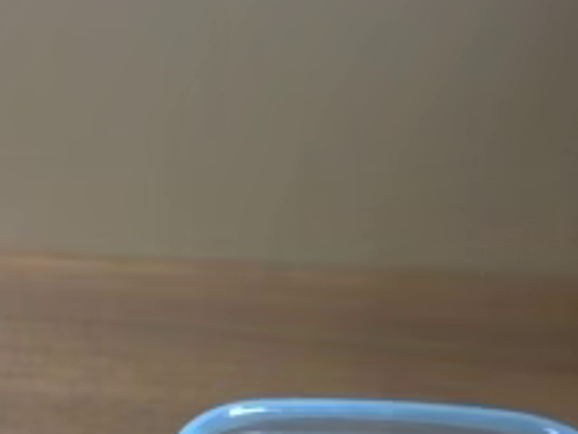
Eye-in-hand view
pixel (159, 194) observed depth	618 mm
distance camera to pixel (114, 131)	598 mm
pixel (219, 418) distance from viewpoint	329 mm
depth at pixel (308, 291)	607 mm
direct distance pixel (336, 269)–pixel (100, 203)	171 mm
